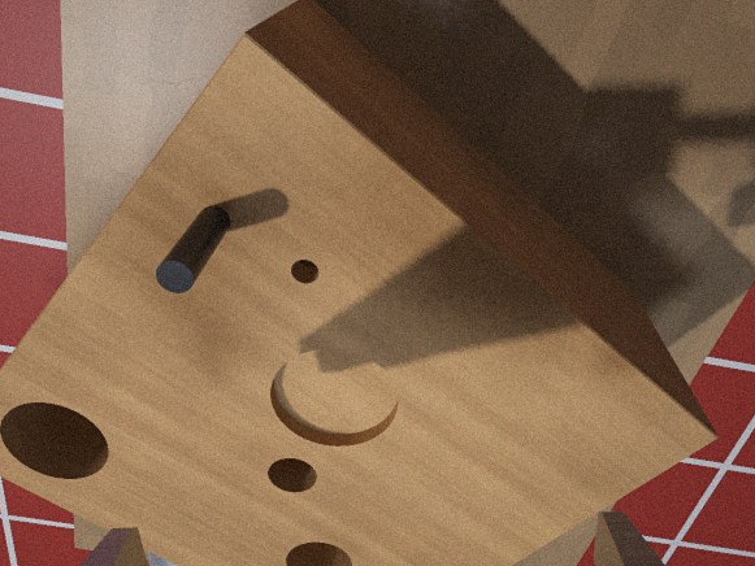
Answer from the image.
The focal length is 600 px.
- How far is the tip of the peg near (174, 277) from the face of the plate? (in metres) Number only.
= 0.03
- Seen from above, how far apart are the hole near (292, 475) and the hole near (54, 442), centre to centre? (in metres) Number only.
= 0.07
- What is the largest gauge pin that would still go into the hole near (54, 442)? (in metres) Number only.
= 0.03
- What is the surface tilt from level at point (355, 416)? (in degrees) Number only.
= 0
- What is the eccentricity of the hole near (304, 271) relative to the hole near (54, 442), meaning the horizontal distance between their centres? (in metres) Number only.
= 0.10
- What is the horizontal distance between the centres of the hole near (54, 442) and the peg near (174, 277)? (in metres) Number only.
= 0.10
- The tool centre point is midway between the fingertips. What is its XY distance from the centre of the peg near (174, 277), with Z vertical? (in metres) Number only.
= 0.06
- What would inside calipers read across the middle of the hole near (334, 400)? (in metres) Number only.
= 0.04
